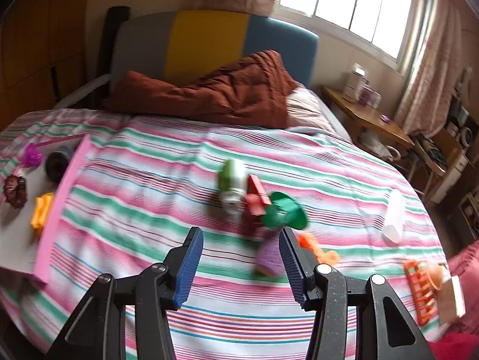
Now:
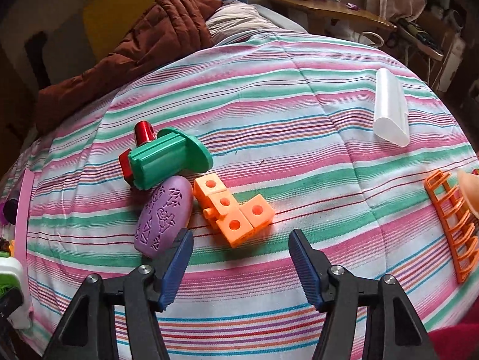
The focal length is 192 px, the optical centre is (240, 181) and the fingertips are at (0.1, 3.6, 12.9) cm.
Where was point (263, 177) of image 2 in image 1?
[327, 242]
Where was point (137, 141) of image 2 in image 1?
[249, 188]
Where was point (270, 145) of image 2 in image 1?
[331, 225]
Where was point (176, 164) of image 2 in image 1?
[287, 219]
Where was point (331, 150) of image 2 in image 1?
[361, 236]
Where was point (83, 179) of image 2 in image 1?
[181, 191]
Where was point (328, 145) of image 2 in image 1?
[359, 233]
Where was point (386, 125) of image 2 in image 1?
[390, 229]
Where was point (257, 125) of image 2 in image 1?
[325, 210]
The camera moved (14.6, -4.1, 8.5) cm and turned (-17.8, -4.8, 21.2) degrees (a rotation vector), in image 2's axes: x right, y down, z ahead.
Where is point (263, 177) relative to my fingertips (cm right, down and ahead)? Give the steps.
In image 1: (327, 242)
Lens distortion: too large to triangulate
Estimated depth ≈ 17.3 cm
Right of the camera = (x - centre x) * depth / focal length = (263 - 240) * 17.3 / 192 = 2.1 cm
Down from the camera = (y - centre y) * depth / focal length = (177 - 181) * 17.3 / 192 = -0.4 cm
From the fingertips = (right, down, depth) - fingertips = (2.1, -0.4, 17.3) - (0.1, 3.6, 12.9) = (2.0, -4.0, 4.4) cm
Between the fingers? no
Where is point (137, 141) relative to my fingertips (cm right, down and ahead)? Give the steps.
In image 1: (249, 188)
Lens distortion: too large to triangulate
Estimated depth ≈ 19.2 cm
Right of the camera ≈ -11.7 cm
Down from the camera ≈ -4.6 cm
From the fingertips = (right, down, depth) - fingertips = (-11.7, -4.6, 19.2) - (0.1, 3.6, 12.9) = (-11.8, -8.2, 6.3) cm
Between the fingers? no
